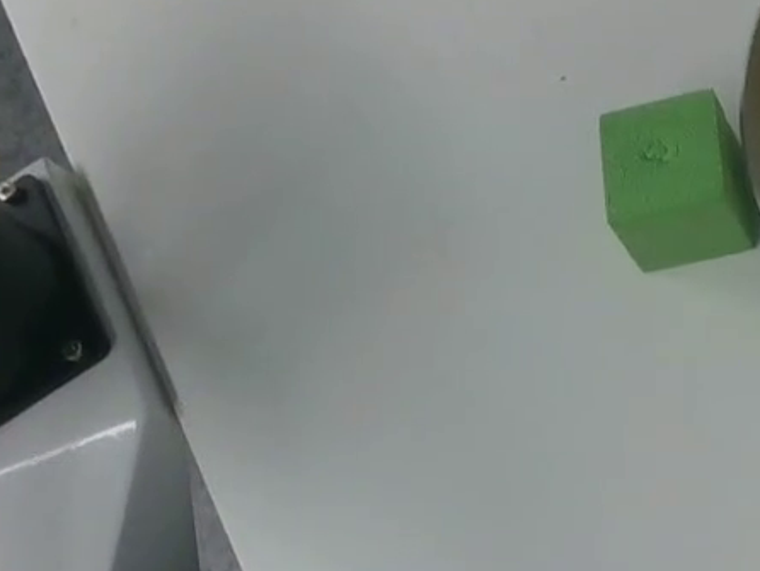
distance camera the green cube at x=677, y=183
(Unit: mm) 422 millimeters
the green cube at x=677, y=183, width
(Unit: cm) 3.9 centimeters
